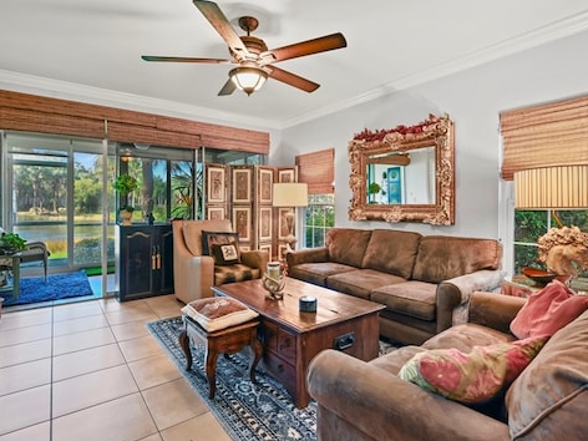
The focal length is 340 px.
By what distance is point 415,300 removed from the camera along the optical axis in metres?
2.70

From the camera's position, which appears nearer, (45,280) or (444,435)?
(444,435)

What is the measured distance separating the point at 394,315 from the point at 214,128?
144 inches

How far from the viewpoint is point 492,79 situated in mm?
3124

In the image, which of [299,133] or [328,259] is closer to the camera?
[328,259]

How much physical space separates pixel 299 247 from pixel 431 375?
14.9 ft

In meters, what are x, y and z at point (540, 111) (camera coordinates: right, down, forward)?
(2.03, -0.90, 2.80)

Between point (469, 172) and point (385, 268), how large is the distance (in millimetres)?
1284

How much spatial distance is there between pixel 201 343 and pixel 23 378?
136cm

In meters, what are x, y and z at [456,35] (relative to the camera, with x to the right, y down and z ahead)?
(1.37, -1.56, 2.83)

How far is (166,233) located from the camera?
14.6ft

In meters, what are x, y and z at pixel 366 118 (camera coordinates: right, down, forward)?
(0.93, -1.31, 4.31)

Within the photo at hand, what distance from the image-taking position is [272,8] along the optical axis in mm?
2384

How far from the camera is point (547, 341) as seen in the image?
1.13 meters

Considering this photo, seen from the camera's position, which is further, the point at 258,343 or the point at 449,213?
the point at 449,213

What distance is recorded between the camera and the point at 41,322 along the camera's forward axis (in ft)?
11.2

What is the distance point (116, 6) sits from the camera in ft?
7.71

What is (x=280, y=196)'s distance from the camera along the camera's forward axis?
4.50 meters

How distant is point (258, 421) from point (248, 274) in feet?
7.14

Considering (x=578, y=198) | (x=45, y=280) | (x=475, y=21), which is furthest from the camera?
(x=45, y=280)

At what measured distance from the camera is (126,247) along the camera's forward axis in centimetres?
413

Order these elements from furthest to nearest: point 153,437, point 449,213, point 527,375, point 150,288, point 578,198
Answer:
point 150,288 → point 449,213 → point 578,198 → point 153,437 → point 527,375

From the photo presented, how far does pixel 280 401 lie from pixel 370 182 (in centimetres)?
291
